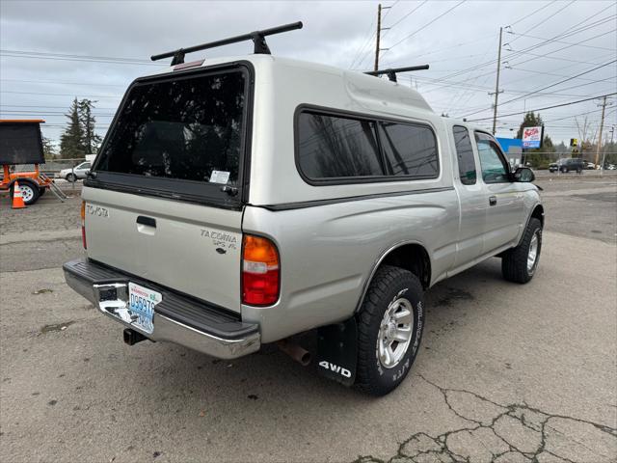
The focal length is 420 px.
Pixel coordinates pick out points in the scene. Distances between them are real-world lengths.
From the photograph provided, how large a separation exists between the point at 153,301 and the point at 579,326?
4005mm

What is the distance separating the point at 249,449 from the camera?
238cm

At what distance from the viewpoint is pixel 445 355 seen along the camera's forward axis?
11.6 ft

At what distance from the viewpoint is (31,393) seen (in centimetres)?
289

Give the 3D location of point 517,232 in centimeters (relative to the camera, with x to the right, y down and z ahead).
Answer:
(247, 2, 499)

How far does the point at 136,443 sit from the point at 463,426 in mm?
1957

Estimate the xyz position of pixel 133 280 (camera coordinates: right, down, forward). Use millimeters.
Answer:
(-1110, 309, 2676)

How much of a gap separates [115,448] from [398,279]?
6.45 ft

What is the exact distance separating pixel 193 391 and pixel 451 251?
2346 millimetres

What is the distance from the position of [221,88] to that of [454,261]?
98.0 inches

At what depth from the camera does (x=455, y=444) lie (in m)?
2.46

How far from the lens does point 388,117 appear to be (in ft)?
9.96

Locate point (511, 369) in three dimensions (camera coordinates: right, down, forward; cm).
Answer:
(159, 108, 330)

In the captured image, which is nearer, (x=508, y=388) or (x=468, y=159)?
(x=508, y=388)

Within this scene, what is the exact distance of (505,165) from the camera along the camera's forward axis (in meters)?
4.77

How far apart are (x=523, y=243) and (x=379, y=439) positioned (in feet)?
12.2

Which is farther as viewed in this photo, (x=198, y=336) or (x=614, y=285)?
(x=614, y=285)

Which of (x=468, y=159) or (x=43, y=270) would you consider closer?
(x=468, y=159)

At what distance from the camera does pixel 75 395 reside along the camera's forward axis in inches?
113

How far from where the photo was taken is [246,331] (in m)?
2.05

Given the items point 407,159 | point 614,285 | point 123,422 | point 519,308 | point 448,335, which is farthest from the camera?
point 614,285

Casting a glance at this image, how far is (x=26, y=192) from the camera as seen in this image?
12.1m

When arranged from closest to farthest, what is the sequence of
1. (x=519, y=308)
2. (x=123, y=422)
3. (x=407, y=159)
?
(x=123, y=422) → (x=407, y=159) → (x=519, y=308)
